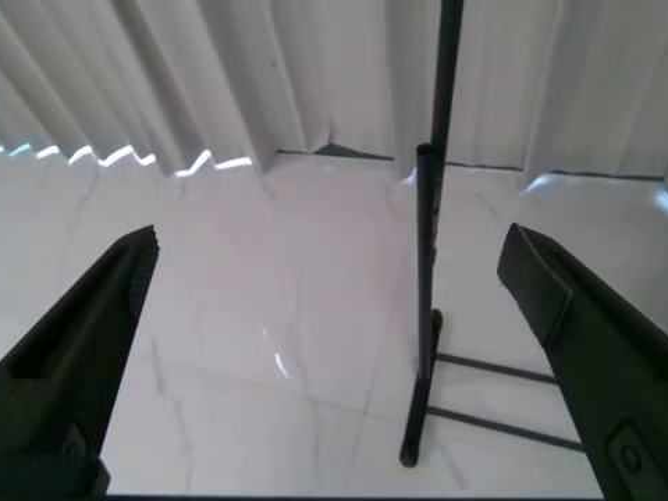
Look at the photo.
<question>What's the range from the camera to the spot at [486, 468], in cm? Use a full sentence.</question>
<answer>Relative to the camera, the spot at [486, 468] sits at a depth of 102.9 cm.</answer>
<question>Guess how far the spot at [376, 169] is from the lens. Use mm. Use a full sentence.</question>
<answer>The camera sees the spot at [376, 169] at a depth of 1615 mm.</answer>
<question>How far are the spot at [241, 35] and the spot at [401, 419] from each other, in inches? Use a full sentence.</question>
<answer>A string stretched from the spot at [241, 35] to the spot at [401, 419] would measure 46.7 in.</answer>
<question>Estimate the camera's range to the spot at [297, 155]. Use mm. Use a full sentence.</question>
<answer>The spot at [297, 155] lies at roughly 1709 mm from the camera.</answer>
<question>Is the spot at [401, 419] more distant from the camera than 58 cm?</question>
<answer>Yep</answer>
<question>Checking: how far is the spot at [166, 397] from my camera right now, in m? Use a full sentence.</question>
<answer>The distance from the camera to the spot at [166, 397] is 1.193 m.</answer>
